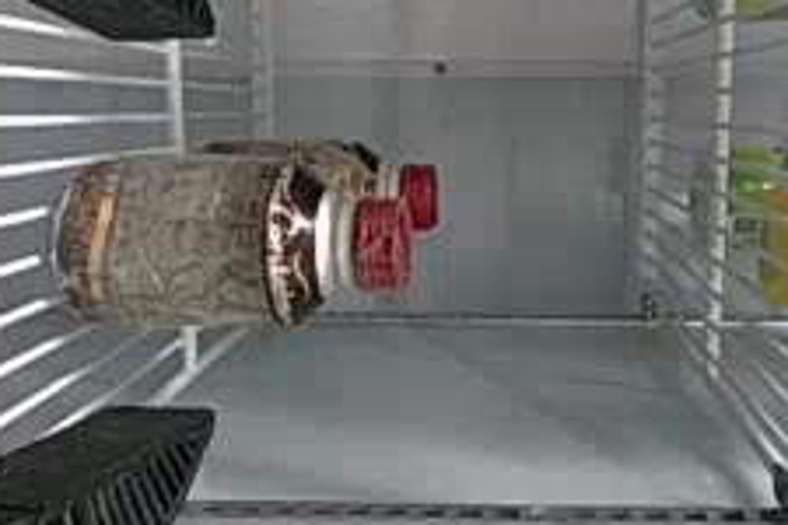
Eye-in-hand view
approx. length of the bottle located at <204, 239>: 5 in.
